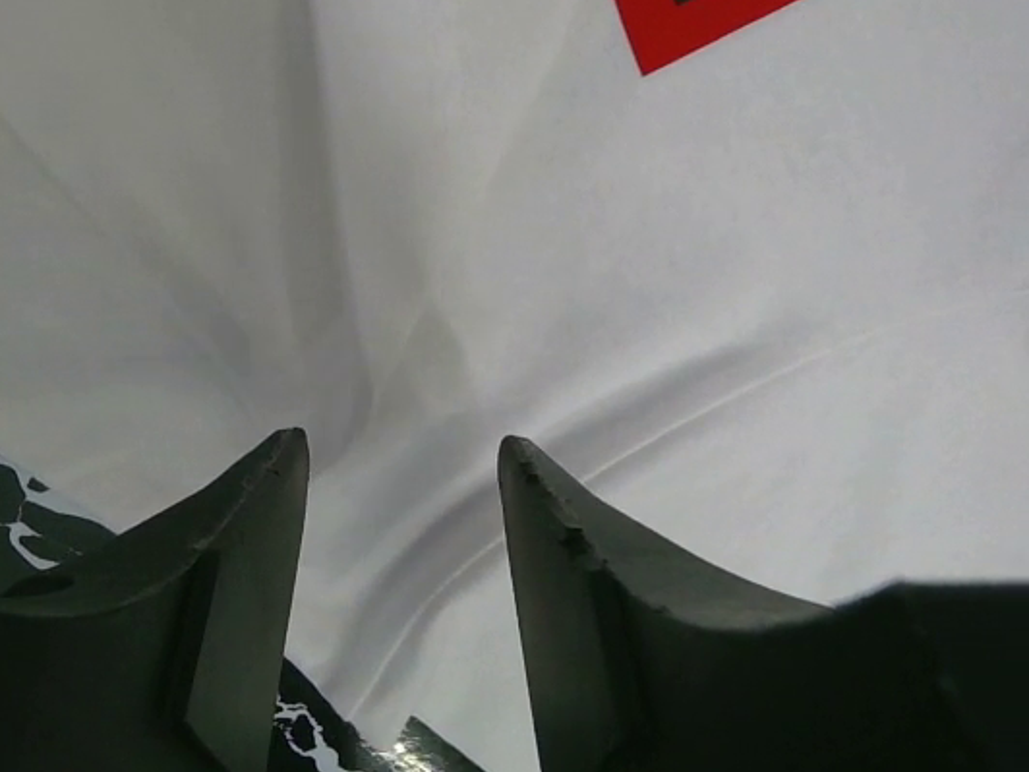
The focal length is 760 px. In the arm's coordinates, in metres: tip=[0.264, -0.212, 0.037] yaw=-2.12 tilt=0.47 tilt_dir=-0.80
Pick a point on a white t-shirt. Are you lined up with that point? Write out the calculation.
White t-shirt: at (175, 171)
Spot straight below the gripper: (390, 397)
Offset right in the picture ≈ -0.042 m
Offset up in the picture ≈ 0.052 m
Picture right, in the arm's axes = (cos(yaw), sin(yaw)) = (cos(-2.12), sin(-2.12)) = (-0.522, -0.853)
Picture up, in the arm's axes = (-sin(yaw), cos(yaw)) = (0.853, -0.522)
Move = offset right × picture right + offset up × picture up = -0.042 × (-0.522, -0.853) + 0.052 × (0.853, -0.522) = (0.066, 0.009) m
Target = tip + move = (0.264, -0.212) + (0.066, 0.009) = (0.330, -0.203) m
Distance to move = √(0.066² + 0.009²) = 0.067 m
Lined up (within 0.02 m)? 0.067 ≥ 0.02, so no
